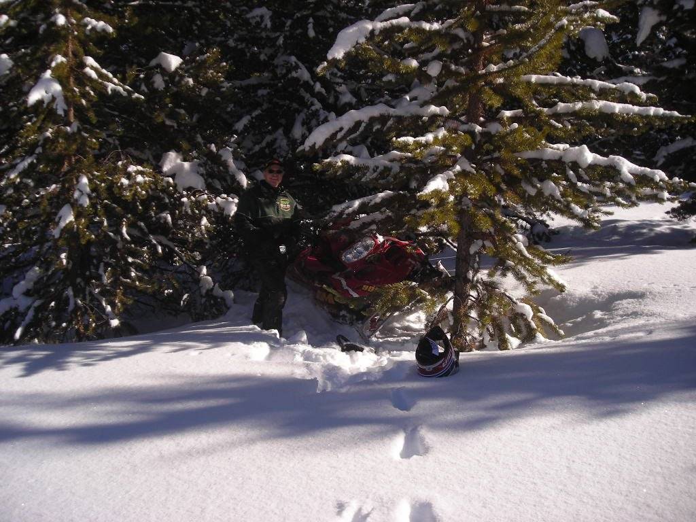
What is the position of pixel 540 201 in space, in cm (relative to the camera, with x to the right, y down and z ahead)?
(191, -59, 439)

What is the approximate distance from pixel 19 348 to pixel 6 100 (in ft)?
11.4

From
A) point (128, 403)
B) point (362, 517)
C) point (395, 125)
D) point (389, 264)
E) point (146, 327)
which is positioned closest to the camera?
point (362, 517)

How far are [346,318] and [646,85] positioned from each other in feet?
25.0

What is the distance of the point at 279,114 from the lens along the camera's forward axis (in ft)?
29.3

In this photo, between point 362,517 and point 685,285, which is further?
point 685,285

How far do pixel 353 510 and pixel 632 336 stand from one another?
3.16 meters

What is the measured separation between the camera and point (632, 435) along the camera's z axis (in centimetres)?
245

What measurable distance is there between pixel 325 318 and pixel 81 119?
15.2 feet

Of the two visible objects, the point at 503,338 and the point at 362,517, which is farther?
the point at 503,338

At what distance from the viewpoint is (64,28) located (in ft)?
18.4

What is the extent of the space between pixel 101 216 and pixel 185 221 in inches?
60.9

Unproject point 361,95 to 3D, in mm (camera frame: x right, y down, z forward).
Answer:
(285, -3385, 9055)

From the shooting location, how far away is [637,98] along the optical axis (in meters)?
4.27

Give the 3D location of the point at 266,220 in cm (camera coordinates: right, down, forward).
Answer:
(-110, -55, 598)

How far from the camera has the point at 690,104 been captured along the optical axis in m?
8.27

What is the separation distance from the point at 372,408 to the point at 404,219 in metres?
2.02

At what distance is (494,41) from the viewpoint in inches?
181

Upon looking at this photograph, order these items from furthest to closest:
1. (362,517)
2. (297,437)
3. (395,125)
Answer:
(395,125)
(297,437)
(362,517)

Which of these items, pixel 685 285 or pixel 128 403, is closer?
pixel 128 403

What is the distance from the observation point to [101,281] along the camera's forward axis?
21.8ft

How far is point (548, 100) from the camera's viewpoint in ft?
16.0

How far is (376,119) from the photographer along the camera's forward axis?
4691mm
